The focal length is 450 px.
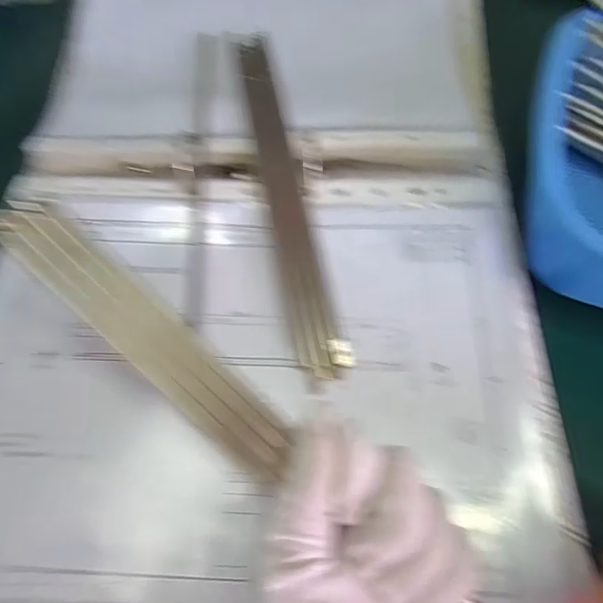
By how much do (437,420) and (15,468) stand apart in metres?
0.220

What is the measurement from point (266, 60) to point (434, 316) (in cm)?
22.6

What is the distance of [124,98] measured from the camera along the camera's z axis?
0.328m

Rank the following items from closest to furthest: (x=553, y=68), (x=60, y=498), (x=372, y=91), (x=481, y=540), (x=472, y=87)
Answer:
(x=481, y=540) → (x=60, y=498) → (x=553, y=68) → (x=472, y=87) → (x=372, y=91)

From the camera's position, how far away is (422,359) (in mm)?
242

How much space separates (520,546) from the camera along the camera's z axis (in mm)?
198

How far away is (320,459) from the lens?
160mm

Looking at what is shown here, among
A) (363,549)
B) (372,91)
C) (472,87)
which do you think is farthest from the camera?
(372,91)

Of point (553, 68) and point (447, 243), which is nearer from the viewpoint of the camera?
point (447, 243)

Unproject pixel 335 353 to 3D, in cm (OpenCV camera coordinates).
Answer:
(1.8, 2.8, 24.4)

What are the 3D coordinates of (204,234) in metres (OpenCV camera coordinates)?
(-0.058, -0.040, 0.273)

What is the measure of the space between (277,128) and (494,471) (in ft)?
0.798

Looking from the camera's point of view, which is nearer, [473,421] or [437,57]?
[473,421]

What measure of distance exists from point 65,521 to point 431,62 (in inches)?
16.14

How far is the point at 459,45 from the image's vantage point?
36.0 cm

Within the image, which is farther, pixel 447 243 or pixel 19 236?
pixel 447 243

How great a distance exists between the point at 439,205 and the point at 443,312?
7.2 cm

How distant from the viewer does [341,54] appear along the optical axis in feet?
1.249

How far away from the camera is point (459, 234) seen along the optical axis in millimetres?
272

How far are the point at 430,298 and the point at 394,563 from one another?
5.52 inches

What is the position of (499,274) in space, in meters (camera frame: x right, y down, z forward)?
(0.117, -0.016, 0.269)

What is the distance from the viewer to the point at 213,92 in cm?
33.2

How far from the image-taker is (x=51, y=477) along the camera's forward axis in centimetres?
25.0
